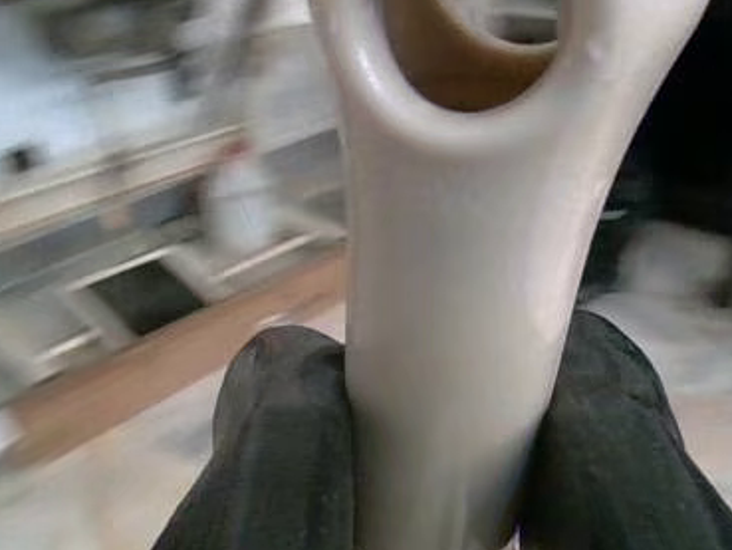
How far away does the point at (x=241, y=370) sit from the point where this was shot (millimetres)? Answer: Approx. 91 millimetres.
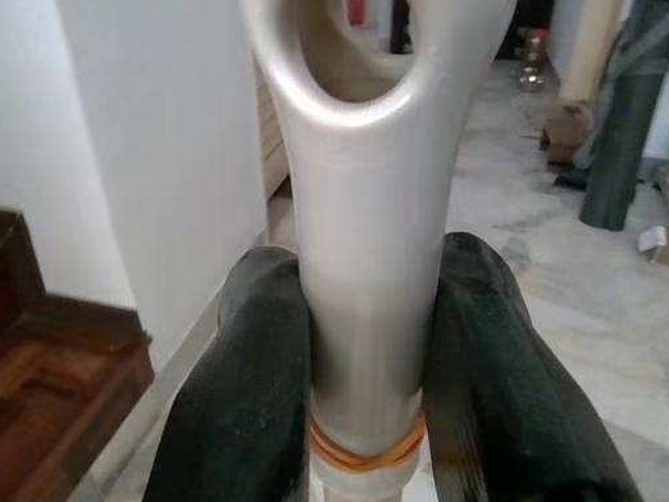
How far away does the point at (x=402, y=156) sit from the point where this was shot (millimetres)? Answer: Approx. 62 millimetres.
